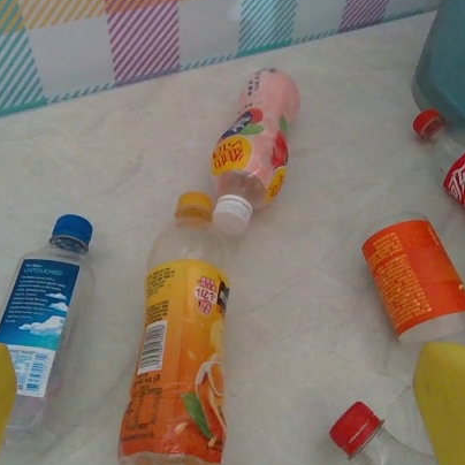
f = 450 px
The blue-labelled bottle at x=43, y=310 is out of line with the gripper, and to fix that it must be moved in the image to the right.
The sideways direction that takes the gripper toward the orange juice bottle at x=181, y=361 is left.
